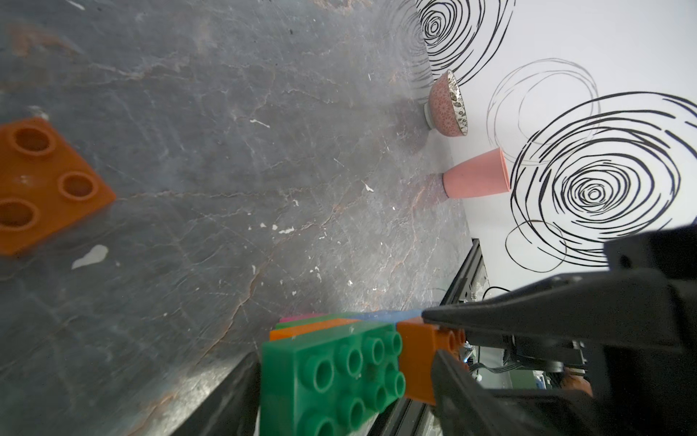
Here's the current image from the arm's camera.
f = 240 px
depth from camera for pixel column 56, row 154 Roughly 8.2 cm from the viewpoint.
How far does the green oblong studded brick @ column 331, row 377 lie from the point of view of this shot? The green oblong studded brick @ column 331, row 377 sits about 8.1 cm away.
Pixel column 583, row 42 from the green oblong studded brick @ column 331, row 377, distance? approx 70.3 cm
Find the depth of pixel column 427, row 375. I'd estimate 10.9 cm.
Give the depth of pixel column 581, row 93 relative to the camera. Approximately 48.0 cm.
